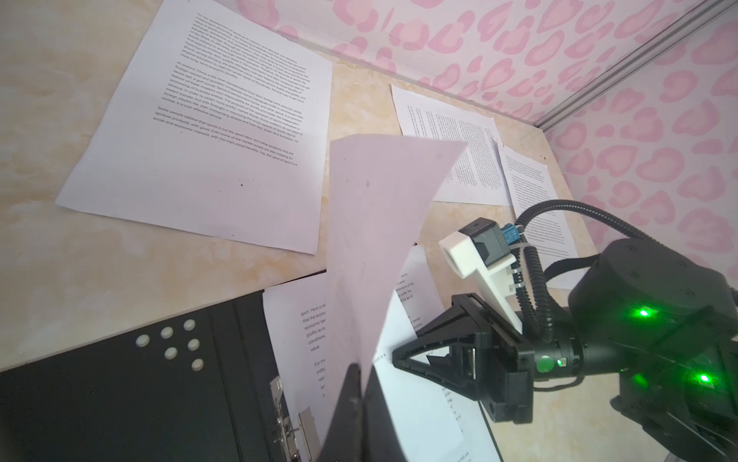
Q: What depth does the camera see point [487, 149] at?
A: approximately 544 millimetres
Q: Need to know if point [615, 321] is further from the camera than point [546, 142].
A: no
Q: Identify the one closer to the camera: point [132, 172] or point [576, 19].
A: point [132, 172]
